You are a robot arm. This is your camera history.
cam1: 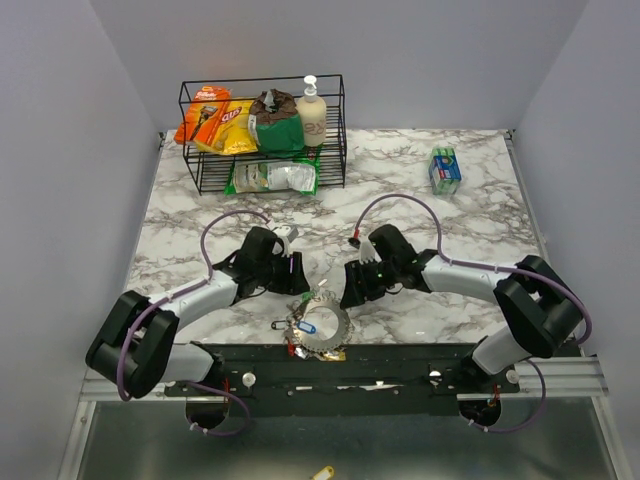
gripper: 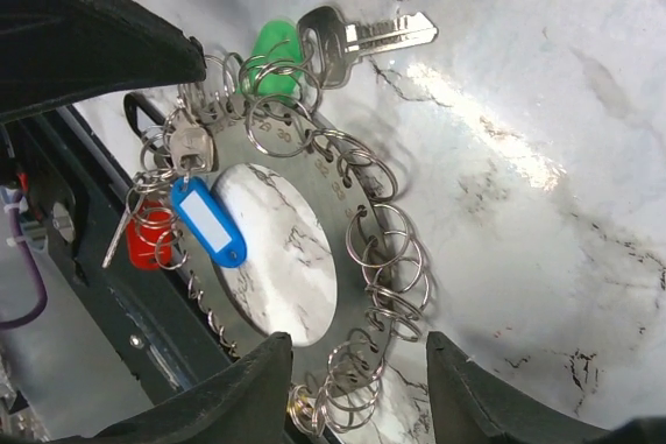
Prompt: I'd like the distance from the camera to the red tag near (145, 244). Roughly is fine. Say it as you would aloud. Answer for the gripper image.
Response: twenty-five centimetres

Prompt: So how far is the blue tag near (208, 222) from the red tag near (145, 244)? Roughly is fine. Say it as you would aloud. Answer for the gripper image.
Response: six centimetres

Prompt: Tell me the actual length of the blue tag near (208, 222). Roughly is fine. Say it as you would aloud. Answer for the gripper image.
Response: five centimetres

